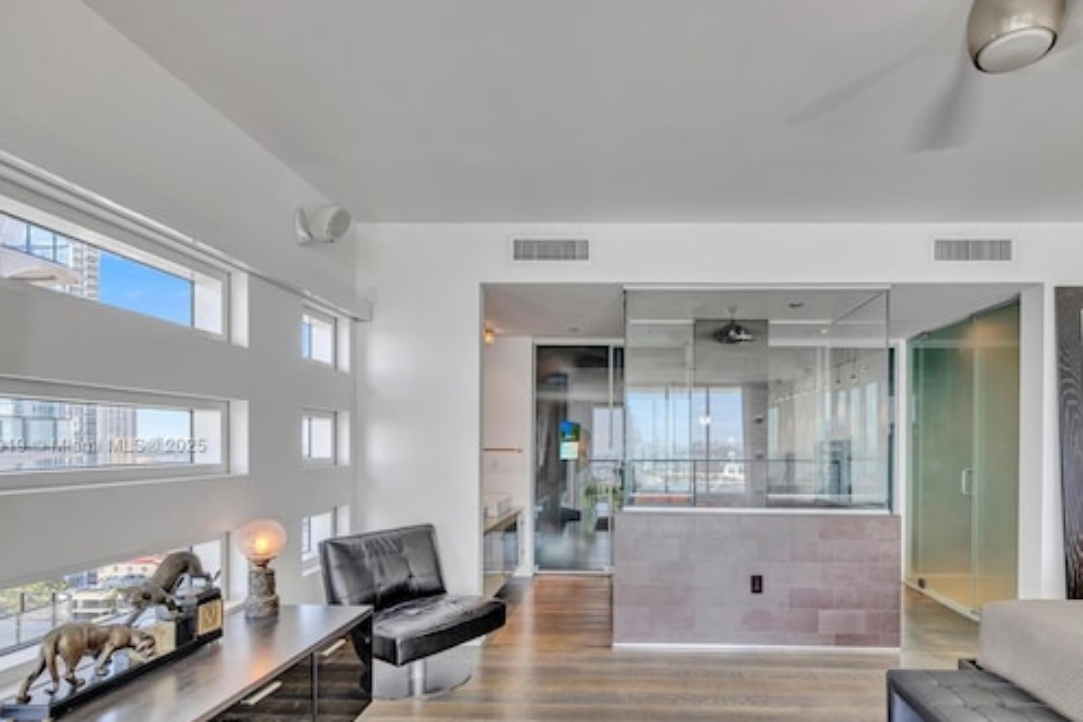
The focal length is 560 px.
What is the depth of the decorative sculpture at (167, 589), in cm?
198.3
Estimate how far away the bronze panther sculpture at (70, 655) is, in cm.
161.5
